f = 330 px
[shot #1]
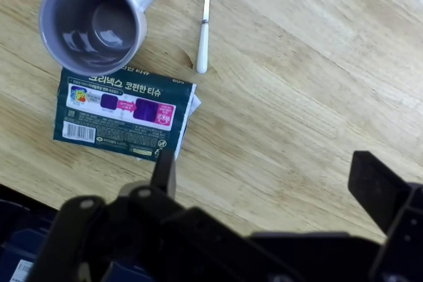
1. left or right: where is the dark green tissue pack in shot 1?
left
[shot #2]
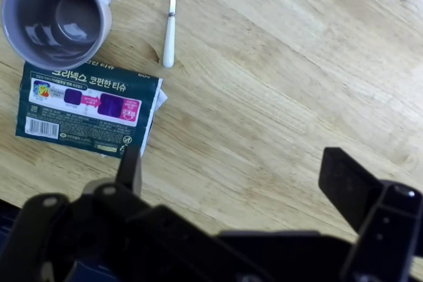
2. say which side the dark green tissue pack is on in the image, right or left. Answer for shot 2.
left
